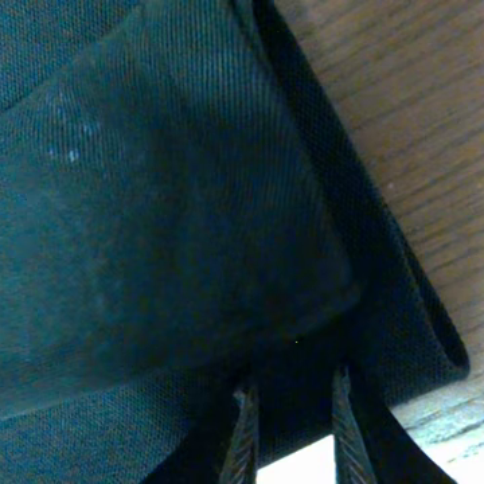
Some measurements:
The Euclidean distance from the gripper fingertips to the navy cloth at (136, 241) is 0.050 m.
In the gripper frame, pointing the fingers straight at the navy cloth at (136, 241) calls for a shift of 0.036 m left and 0.029 m up.
